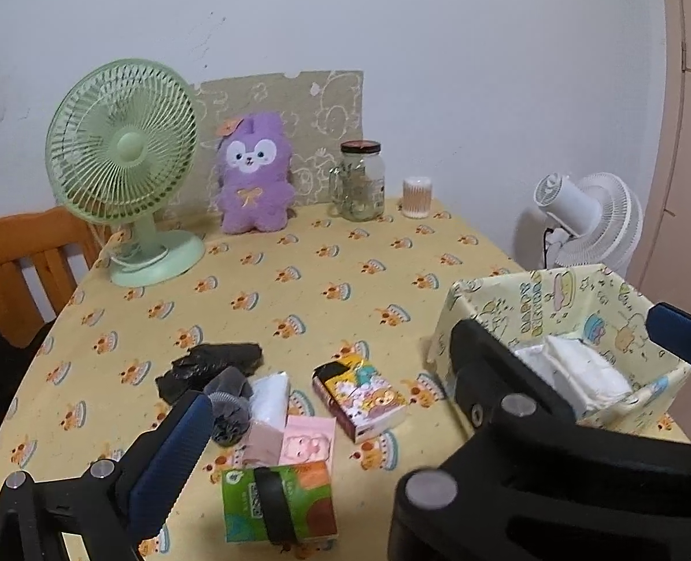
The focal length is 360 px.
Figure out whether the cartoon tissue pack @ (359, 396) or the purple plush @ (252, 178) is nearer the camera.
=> the cartoon tissue pack
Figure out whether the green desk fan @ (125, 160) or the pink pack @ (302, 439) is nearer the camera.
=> the pink pack
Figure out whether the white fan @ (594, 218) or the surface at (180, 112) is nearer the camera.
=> the surface at (180, 112)
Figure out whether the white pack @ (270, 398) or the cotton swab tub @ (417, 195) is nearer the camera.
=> the white pack
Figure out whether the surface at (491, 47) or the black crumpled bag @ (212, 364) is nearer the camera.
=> the black crumpled bag @ (212, 364)
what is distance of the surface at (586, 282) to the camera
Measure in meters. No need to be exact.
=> about 0.30 meters
